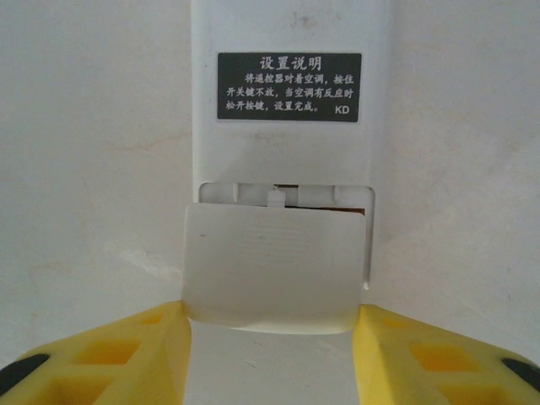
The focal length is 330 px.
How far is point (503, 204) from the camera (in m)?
0.104
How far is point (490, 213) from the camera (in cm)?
10.4
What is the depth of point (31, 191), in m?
0.115
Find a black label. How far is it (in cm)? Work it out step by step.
Location: (282, 86)
Endpoints: (217, 86), (359, 87)
Span in pixels = sqrt((359 - 217)**2 + (87 - 86)**2) = 142 px
Physical span ~ 3.7 cm
Depth = focal length * physical span / span in pixels = 330 * 3.7 / 142 = 8.6 cm
